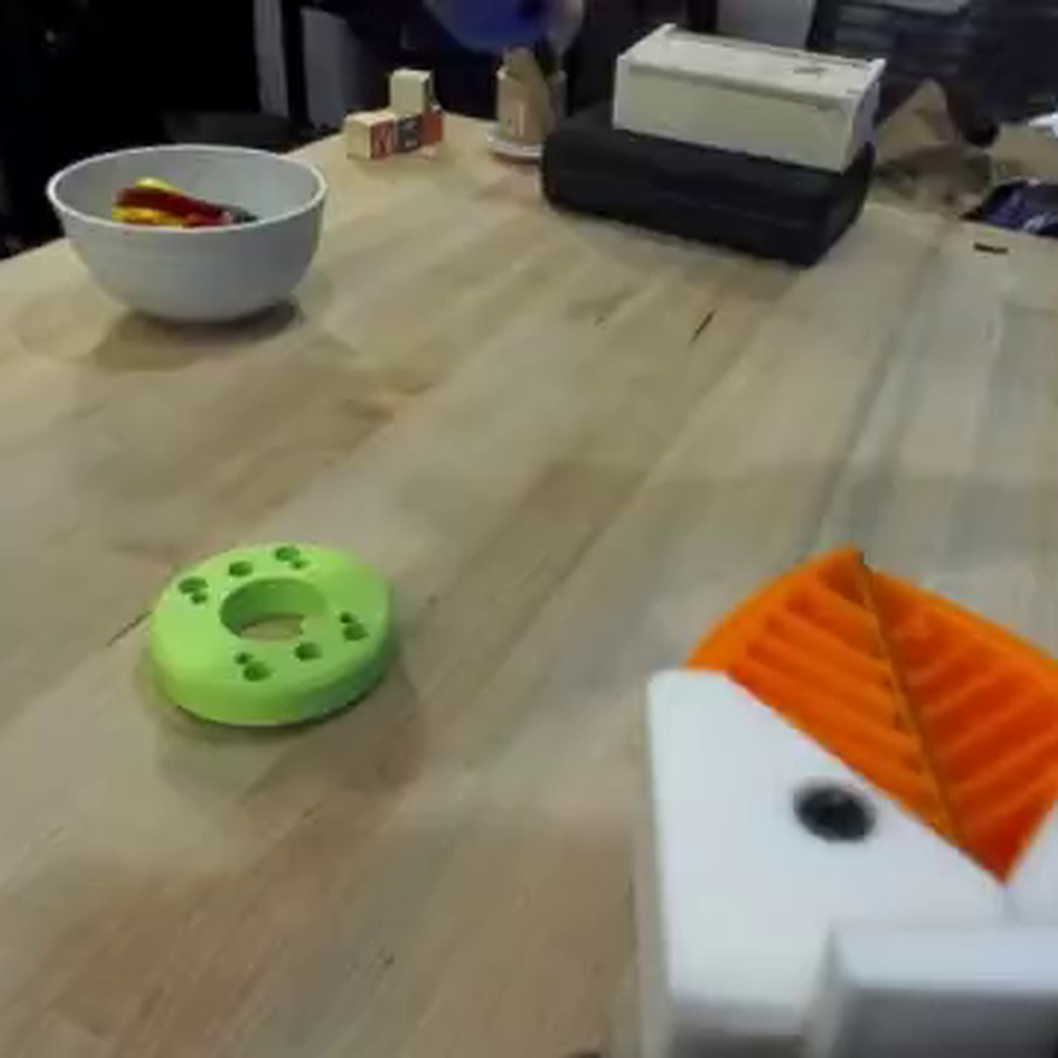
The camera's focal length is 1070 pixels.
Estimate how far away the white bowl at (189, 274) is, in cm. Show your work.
Physical size ~ 13.2 cm
Edges: (66, 233), (318, 233)
Size in pixels = 318 - 66 = 252 px
Distance from the camera = focal length * physical size / size in pixels = 1070 * 13.2 / 252 = 56.0 cm
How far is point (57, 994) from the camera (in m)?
0.293
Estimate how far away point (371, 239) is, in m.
0.769
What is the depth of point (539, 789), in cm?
36.7
